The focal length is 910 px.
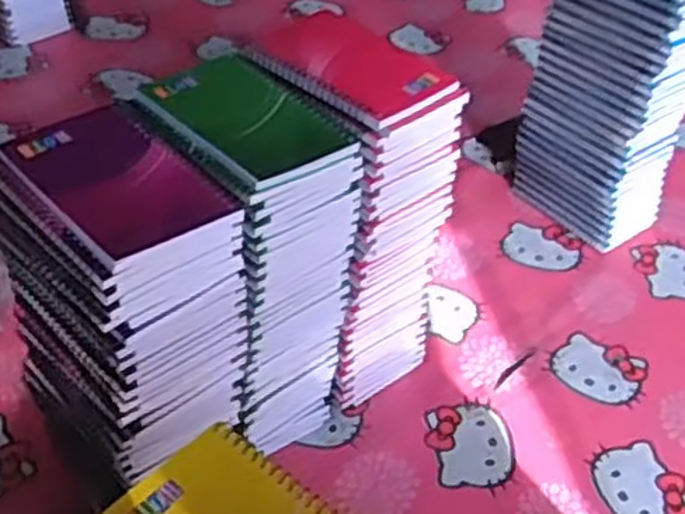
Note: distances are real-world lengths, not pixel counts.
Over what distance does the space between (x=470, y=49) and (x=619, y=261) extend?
448mm

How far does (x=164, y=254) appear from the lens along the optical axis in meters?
0.488

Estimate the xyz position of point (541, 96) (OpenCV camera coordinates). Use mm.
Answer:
(205, -166, 929)

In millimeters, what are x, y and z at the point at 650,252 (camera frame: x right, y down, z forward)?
(329, -5, 956)

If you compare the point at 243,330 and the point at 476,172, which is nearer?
the point at 243,330

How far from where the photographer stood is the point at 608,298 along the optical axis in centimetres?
89.5

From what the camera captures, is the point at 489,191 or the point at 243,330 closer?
the point at 243,330

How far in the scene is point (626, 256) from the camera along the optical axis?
0.950m

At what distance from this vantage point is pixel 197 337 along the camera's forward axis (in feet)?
1.807

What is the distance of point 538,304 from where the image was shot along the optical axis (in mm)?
885

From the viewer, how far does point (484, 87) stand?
1197 millimetres

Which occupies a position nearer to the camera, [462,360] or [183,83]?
[183,83]

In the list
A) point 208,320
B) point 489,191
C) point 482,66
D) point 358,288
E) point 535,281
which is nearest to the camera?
point 208,320

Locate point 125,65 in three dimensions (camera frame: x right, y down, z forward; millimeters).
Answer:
(-284, -251, 1206)

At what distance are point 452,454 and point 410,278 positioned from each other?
14.9cm

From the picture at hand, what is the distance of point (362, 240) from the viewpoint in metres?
0.640

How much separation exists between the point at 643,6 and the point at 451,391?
382mm

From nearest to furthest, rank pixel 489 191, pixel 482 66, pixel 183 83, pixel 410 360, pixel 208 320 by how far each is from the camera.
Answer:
pixel 208 320 → pixel 183 83 → pixel 410 360 → pixel 489 191 → pixel 482 66

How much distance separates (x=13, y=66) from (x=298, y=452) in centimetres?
70.4

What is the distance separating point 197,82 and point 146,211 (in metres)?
0.143

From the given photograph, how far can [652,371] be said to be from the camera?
820mm

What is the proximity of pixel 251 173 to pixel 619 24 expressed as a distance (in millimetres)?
460

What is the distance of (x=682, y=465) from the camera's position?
0.747 m
